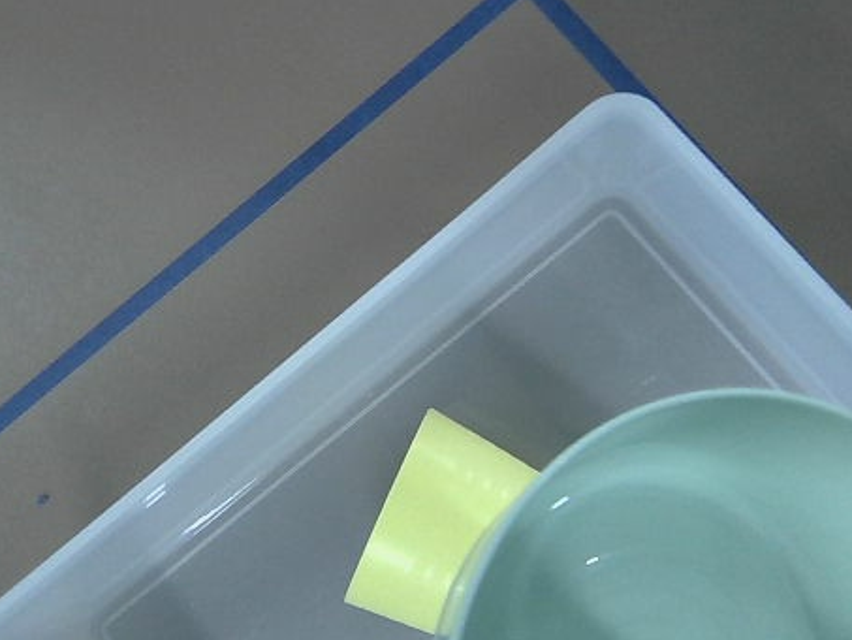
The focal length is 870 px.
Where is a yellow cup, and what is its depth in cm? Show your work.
Pixel: (456, 482)
Edges: (394, 617), (483, 439)
Size in pixels = sqrt((483 - 394)^2 + (617 - 439)^2) = 199 px
Real size: about 6.8 cm
Depth = focal length * real size / size in pixels = 870 * 6.8 / 199 = 29.7 cm
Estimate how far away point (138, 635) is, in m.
0.382
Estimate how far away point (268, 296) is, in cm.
38.8
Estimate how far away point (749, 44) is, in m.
0.353
